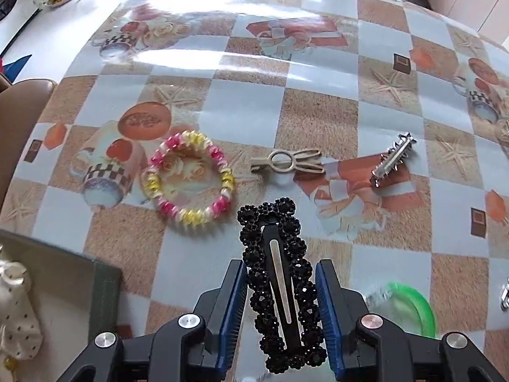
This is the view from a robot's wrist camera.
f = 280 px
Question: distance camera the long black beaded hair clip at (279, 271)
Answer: 119 mm

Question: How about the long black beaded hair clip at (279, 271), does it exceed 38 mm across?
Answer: no

